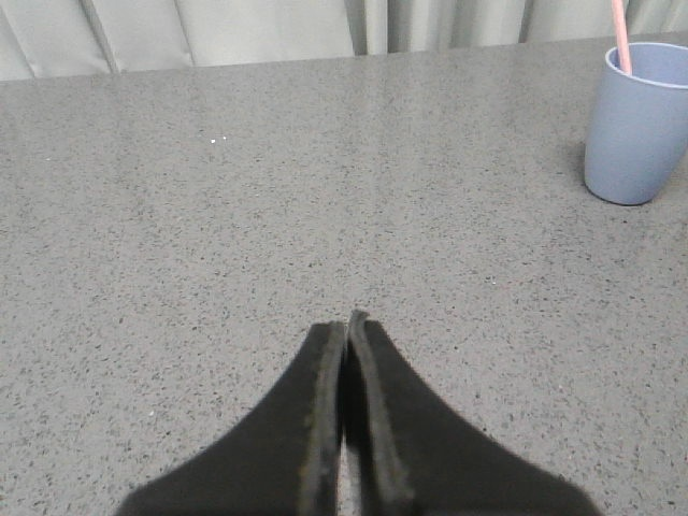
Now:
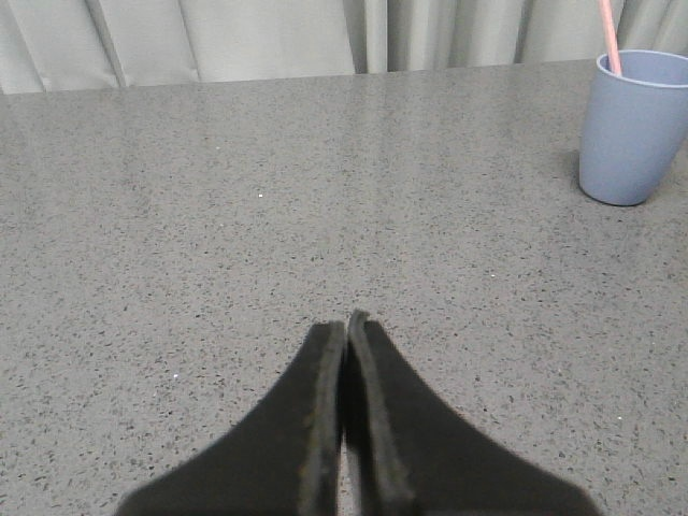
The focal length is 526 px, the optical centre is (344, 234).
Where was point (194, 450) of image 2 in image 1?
hidden
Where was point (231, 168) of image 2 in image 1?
[227, 163]
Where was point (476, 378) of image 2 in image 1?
[476, 396]
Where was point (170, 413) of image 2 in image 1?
[168, 433]
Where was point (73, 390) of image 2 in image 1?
[70, 409]
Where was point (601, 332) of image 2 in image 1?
[603, 345]
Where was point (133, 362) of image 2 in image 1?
[130, 379]
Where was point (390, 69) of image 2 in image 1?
[391, 50]
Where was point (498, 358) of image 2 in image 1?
[498, 373]
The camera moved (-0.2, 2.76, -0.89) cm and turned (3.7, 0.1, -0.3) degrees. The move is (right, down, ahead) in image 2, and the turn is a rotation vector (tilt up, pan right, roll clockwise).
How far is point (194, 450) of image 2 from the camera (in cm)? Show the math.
In image 1: hidden, so can't triangulate
Depth ~ 26.2 cm
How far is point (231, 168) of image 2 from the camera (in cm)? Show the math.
In image 1: (227, 163)
Lens distortion: small
Without the rotation = (227, 163) rotated by (-3.7, -0.1, 0.3) degrees = (227, 197)
Shift in y = 197 - 168 = 29 px
Pixels from centre = 197 - 234 = -37 px
Depth = (focal length * move down - pixels from centre * move ahead) / shift = (526 * 2.76 - (-37) * (-0.89)) / 29 = (1451.76 - 32.93) / 29 = 1418.83 / 29 = 48.9 cm
